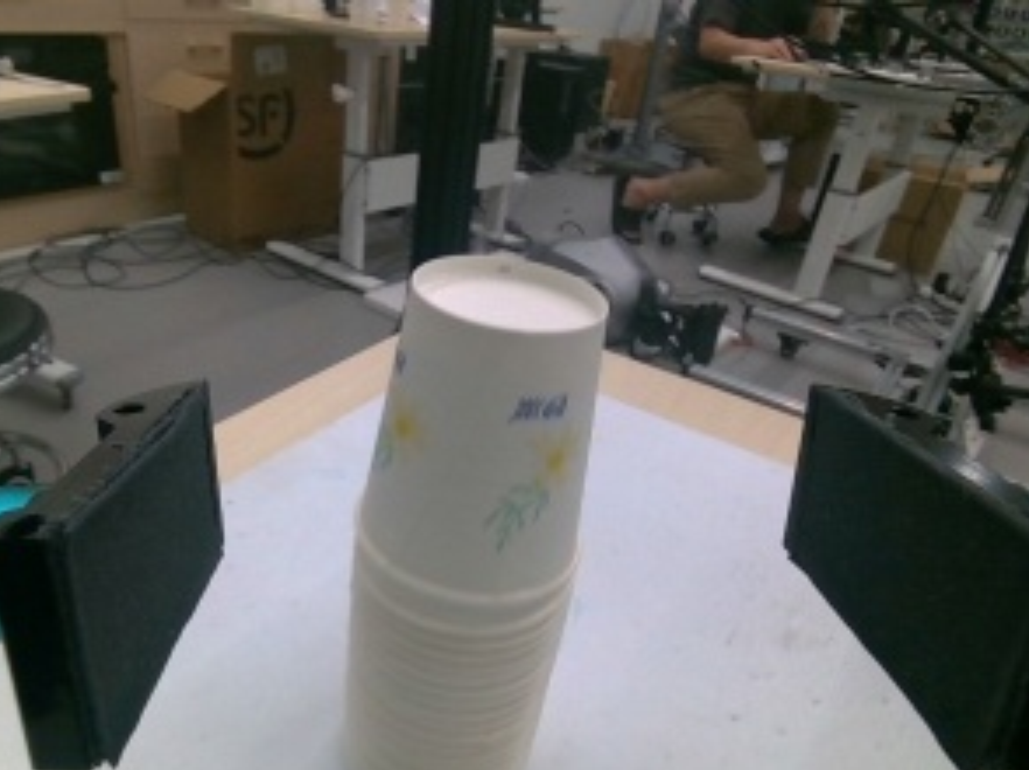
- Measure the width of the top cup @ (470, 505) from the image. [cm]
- 5.5 centimetres
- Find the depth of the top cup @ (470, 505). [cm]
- 20.5 centimetres
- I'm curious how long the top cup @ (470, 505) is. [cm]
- 9.4 centimetres
